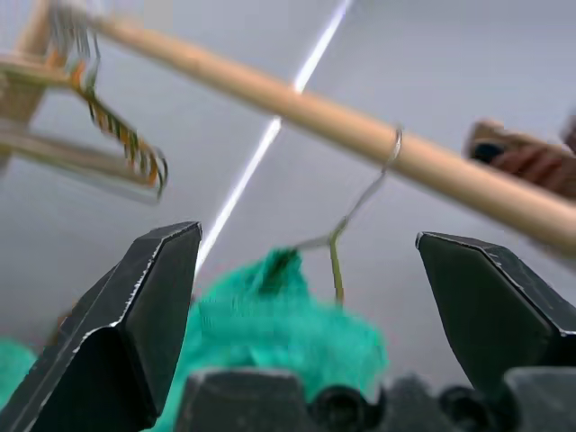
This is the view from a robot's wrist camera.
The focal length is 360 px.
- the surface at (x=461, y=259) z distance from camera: 8.4 centimeters.
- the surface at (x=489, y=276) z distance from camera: 7.4 centimeters.
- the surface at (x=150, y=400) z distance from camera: 6.7 centimeters.
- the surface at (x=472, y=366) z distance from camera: 7.8 centimeters.
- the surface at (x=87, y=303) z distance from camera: 6.3 centimeters.
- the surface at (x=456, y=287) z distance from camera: 8.6 centimeters.
